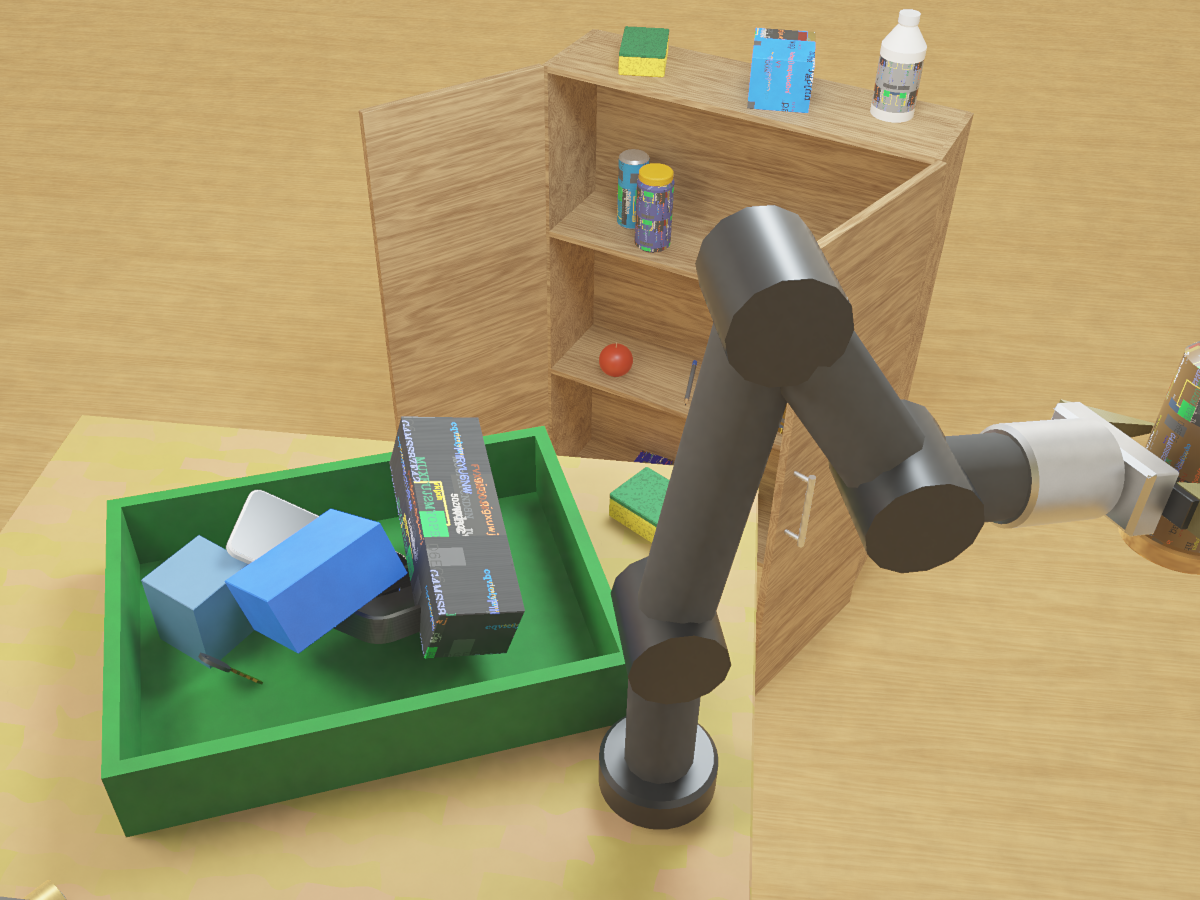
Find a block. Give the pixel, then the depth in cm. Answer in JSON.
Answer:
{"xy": [197, 601], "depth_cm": 98.5}

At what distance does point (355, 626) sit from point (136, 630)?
21.0 centimetres

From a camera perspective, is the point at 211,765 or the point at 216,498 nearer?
the point at 211,765

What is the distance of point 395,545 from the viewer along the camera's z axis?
1142 millimetres

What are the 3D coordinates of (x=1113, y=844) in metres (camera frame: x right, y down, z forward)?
(0.822, 0.631, 1.947)

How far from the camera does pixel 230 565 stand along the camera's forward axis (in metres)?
1.02

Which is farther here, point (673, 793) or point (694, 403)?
point (673, 793)

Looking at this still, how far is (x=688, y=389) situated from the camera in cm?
230.8

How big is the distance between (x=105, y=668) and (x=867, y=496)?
1.978 ft

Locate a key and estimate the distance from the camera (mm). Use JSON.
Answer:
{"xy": [225, 667], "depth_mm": 987}

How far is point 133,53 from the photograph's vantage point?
425.2cm

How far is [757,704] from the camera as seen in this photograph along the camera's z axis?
214.7 centimetres

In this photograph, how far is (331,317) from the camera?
303.8 centimetres

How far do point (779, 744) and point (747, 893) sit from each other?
123.1cm

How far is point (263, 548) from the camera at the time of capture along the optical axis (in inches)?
40.37

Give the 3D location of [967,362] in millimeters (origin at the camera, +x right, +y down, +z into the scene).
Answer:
(888, -211, 2940)

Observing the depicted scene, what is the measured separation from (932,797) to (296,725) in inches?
55.24

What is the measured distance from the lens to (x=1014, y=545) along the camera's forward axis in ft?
8.08

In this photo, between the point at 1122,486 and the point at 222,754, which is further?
the point at 222,754
